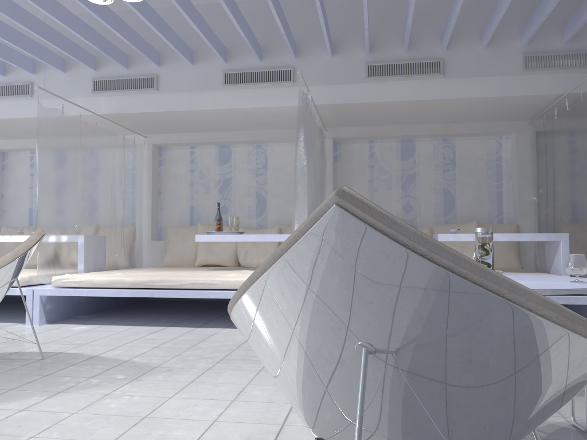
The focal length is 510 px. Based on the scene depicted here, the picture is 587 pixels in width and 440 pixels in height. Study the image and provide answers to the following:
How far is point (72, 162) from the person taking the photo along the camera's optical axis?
4726 mm

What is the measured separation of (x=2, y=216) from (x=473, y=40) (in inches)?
239

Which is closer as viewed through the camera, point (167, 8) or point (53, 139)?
point (53, 139)

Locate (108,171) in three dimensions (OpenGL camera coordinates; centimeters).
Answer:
(-194, 51, -532)

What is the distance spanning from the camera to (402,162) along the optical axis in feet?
19.4

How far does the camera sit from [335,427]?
1.10 meters

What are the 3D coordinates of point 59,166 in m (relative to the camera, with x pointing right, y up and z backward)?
(-2.08, 0.48, -4.51)

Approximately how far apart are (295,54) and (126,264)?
114 inches

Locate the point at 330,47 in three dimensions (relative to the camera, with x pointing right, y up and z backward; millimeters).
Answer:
(341, 1587, -4684)

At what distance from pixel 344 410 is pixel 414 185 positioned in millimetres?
5058

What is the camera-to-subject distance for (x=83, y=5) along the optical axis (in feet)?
12.5

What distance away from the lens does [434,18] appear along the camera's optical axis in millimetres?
4744

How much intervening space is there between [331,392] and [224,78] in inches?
174

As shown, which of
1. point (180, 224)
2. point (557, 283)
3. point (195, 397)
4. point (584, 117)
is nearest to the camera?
point (557, 283)

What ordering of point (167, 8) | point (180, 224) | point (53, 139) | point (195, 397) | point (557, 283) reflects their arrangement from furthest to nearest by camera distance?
point (180, 224) > point (167, 8) > point (53, 139) > point (195, 397) > point (557, 283)

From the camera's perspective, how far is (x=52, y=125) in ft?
14.4

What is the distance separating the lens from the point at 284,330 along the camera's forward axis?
1033 mm

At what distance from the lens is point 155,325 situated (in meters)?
4.16

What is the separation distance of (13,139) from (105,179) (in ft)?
6.94

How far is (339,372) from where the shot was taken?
1.00 metres

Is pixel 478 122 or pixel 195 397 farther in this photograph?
pixel 478 122

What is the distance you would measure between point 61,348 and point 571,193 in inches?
164

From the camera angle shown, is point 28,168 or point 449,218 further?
point 28,168
